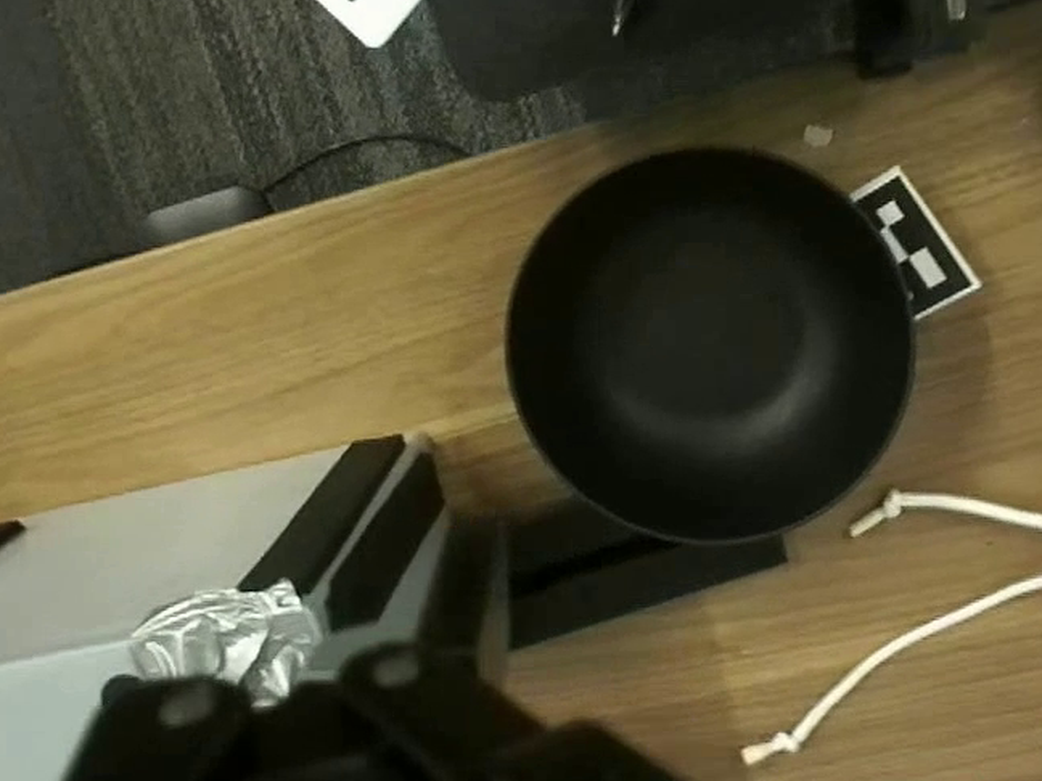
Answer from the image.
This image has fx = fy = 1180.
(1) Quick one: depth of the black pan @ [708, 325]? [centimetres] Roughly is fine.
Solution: approx. 56 centimetres
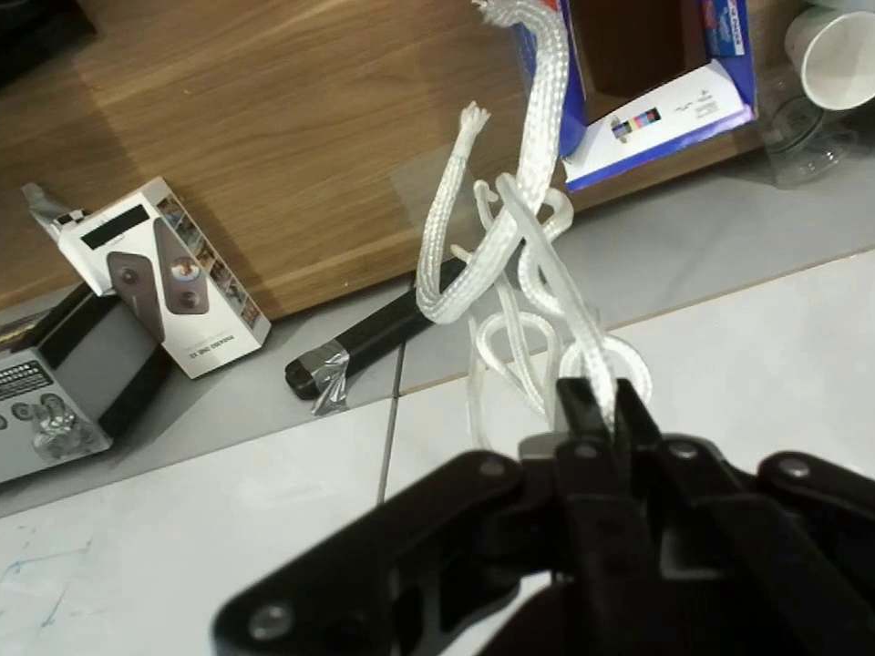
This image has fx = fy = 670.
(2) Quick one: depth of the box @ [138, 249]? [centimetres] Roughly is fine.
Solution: approx. 79 centimetres
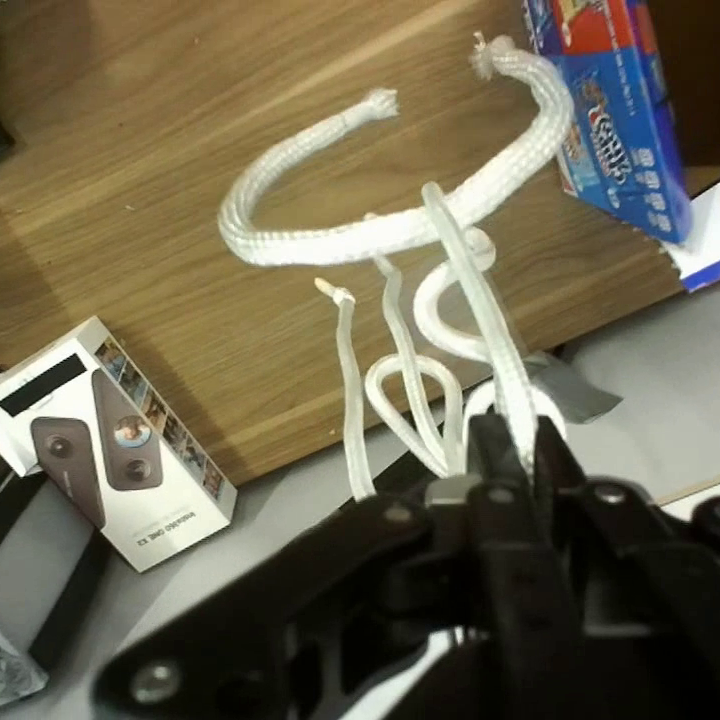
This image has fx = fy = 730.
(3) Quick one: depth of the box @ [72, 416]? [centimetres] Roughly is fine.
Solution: approx. 67 centimetres
